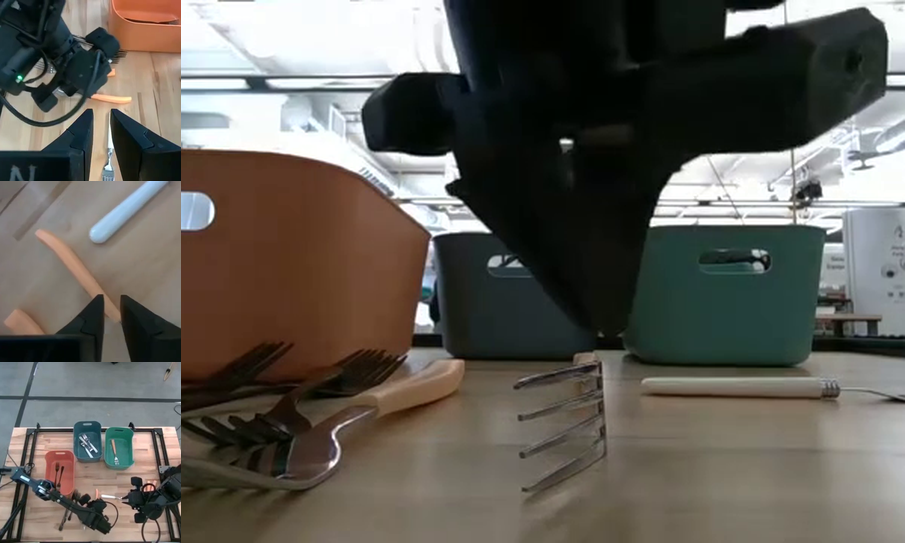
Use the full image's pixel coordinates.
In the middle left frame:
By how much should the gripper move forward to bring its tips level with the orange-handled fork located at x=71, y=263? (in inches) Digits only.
1.7

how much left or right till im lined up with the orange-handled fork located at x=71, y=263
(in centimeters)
left: 3.4

